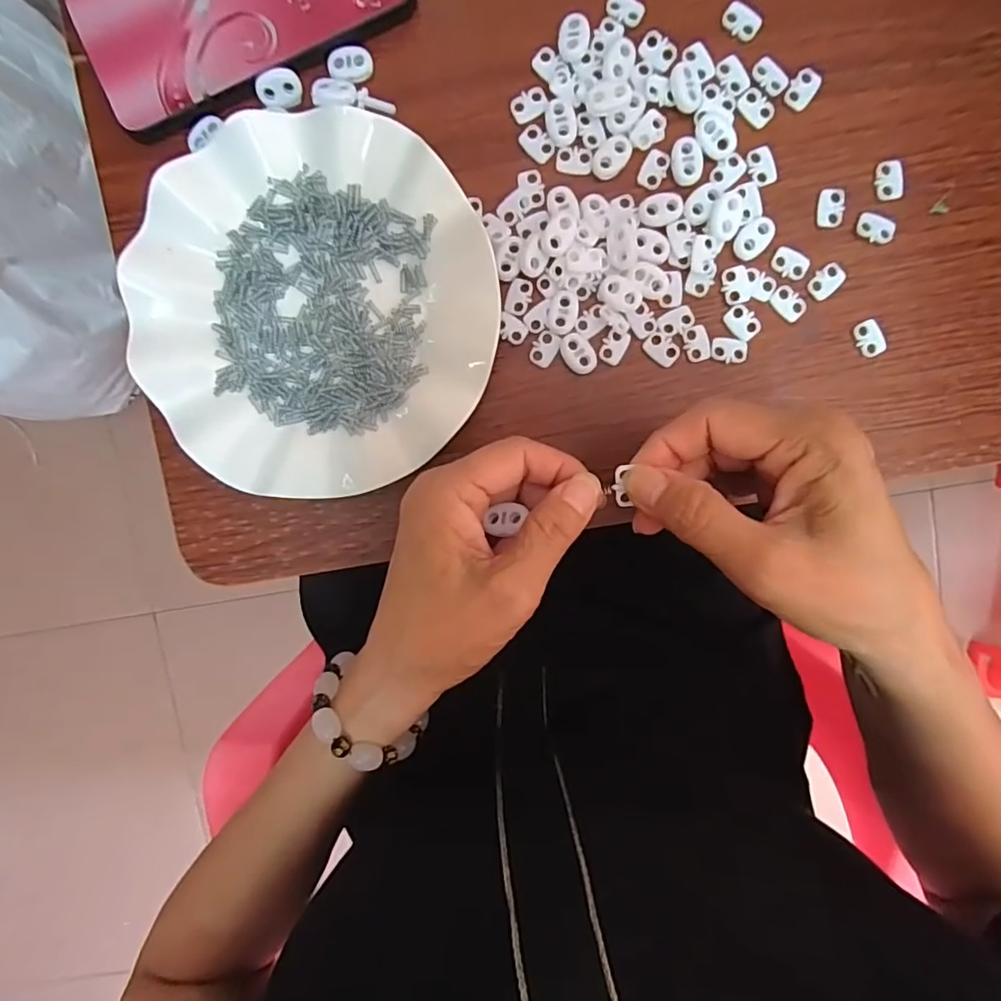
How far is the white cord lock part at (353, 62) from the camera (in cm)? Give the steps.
Edges: (326, 64), (374, 64)
Real size ≈ 2.4 cm
Size in pixels = 374 - 326 = 48 px
Focal length ≈ 550 px
Distance from the camera = focal length · real size / size in pixels = 550 · 2.4 / 48 = 27.5 cm
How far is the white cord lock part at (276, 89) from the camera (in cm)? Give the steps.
Edges: (254, 88), (303, 88)
Real size ≈ 2.5 cm
Size in pixels = 303 - 254 = 49 px
Distance from the camera = focal length · real size / size in pixels = 550 · 2.5 / 49 = 28.1 cm
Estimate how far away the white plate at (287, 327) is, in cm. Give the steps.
Edges: (309, 109), (309, 499)
Real size ≈ 20.2 cm
Size in pixels = 499 - 109 = 390 px
Distance from the camera = focal length · real size / size in pixels = 550 · 20.2 / 390 = 28.5 cm
